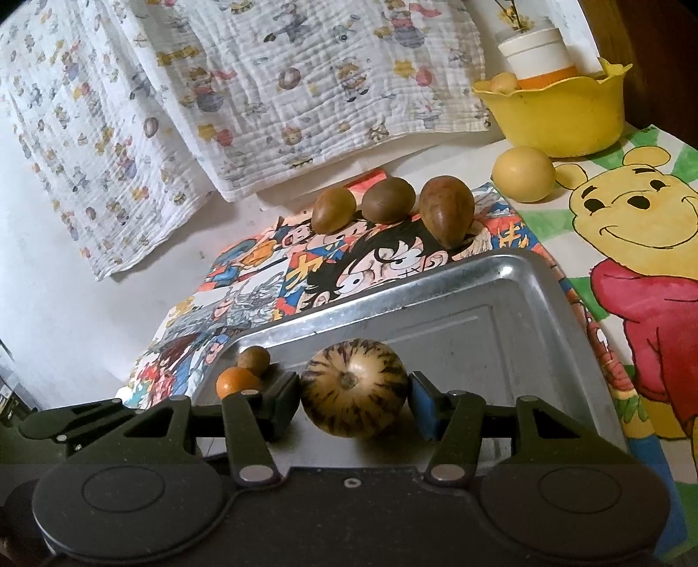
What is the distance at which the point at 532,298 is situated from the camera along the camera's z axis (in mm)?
178

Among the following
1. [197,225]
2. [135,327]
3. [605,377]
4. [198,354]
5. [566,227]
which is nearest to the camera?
[605,377]

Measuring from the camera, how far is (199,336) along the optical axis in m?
0.38

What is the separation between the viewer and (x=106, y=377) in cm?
102.9

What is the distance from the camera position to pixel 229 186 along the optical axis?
45.1 cm

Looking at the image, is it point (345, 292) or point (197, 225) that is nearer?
point (345, 292)

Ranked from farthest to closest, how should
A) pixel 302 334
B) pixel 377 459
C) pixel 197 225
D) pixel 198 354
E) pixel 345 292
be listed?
pixel 197 225 → pixel 198 354 → pixel 345 292 → pixel 302 334 → pixel 377 459

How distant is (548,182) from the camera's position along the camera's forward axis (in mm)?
244

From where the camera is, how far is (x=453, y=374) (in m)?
0.17

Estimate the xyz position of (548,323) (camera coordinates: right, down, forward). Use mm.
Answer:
(105, 12, 152)

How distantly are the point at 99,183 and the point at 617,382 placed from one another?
2.726 ft

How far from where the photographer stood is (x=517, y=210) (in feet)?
0.88

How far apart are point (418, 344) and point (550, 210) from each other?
7.00 inches

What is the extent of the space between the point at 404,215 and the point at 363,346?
0.26m

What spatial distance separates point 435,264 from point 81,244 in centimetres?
85.3

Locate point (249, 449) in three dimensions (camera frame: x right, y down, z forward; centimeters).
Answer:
(-2.3, 3.3, 6.4)

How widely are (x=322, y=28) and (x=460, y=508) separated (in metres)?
0.51

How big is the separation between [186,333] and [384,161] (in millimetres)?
383

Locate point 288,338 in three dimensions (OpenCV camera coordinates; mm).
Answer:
(-57, 34, 287)

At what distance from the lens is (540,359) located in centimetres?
14.9

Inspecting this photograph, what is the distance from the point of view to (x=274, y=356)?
0.28m

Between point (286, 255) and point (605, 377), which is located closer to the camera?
point (605, 377)

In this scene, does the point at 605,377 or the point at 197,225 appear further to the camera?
the point at 197,225
